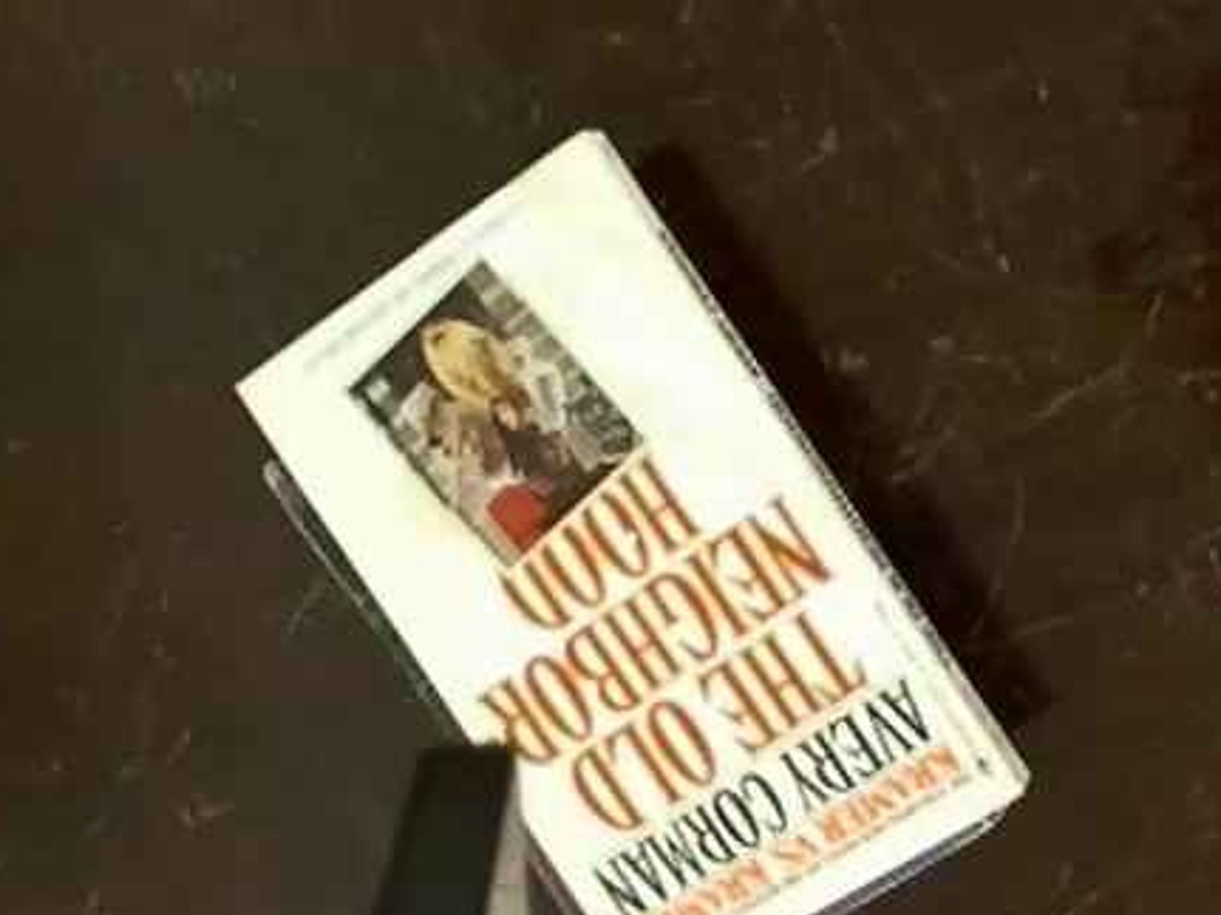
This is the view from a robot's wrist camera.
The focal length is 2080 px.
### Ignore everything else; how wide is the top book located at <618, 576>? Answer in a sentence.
A grasp on the top book located at <618, 576> requires a jaw opening of about 11.0 cm.

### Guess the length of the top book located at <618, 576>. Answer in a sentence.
At its longest, the top book located at <618, 576> measures roughly 18.2 cm.

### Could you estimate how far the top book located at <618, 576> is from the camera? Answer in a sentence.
From the viewpoint of this photo, the top book located at <618, 576> is 48.2 cm away.

